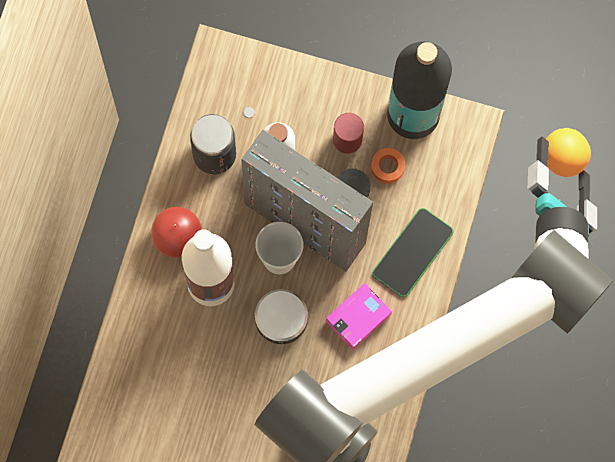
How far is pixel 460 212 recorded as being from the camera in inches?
124.24

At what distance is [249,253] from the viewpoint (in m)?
3.135

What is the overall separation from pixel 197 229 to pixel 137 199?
887 millimetres

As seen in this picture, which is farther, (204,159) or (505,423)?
(505,423)

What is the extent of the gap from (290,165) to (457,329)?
438 millimetres

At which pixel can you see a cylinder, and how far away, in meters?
(348, 132), 3.111 meters

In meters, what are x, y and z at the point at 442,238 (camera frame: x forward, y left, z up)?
(3.136, -0.220, -0.012)

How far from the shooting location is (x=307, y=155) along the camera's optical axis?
10.420 ft

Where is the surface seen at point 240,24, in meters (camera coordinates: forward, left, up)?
(4.045, 0.141, 0.434)

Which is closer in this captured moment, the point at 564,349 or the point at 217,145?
the point at 217,145

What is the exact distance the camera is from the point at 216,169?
312.9cm

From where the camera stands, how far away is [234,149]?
3.117 metres

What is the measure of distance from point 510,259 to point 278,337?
98.6 centimetres

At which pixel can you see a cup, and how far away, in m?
(279, 246), 3.134 m

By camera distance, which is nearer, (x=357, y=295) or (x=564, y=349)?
(x=357, y=295)

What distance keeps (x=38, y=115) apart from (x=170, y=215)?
0.312m

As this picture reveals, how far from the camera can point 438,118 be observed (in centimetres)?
313.9

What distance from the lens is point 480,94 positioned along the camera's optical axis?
4.015 m

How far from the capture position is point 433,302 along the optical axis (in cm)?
311.9
